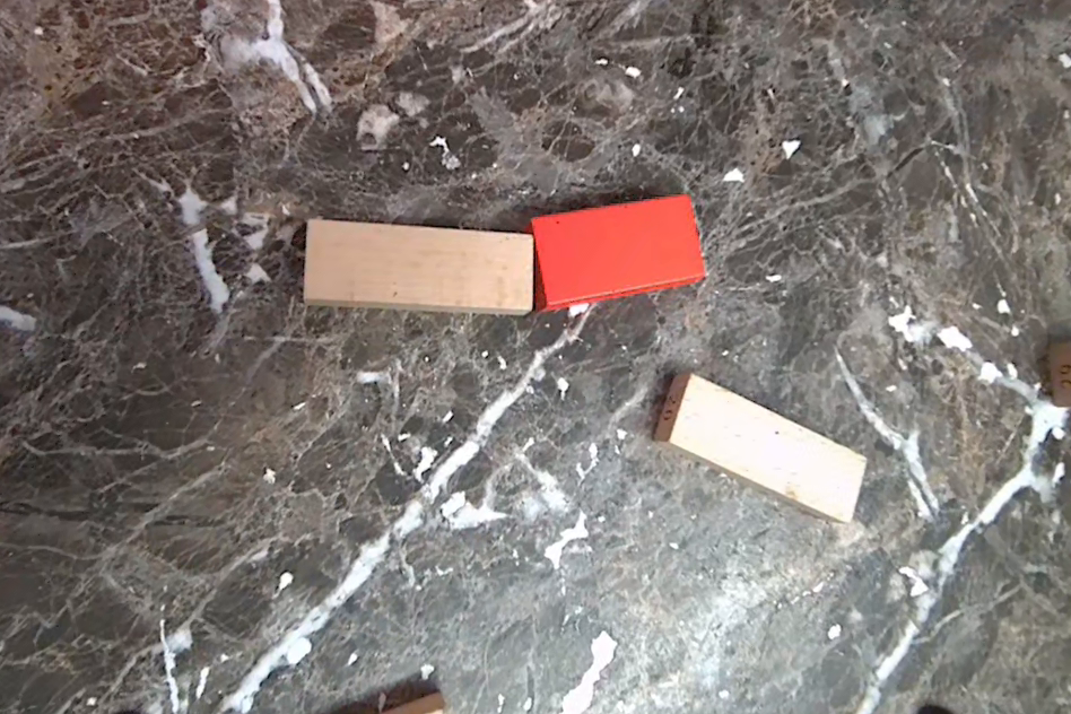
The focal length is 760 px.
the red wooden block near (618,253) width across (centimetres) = 3.0
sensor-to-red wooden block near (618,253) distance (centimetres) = 26.6
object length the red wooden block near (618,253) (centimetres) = 6.1
